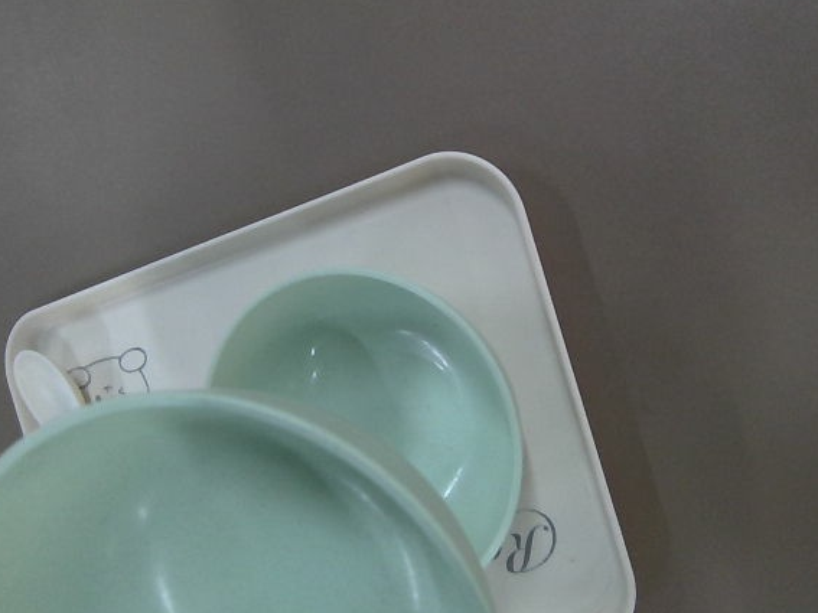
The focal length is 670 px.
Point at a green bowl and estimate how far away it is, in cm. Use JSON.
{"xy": [362, 346], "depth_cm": 29.4}
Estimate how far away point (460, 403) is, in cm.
28.5
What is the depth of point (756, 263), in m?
0.253
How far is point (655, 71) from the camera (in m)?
0.258
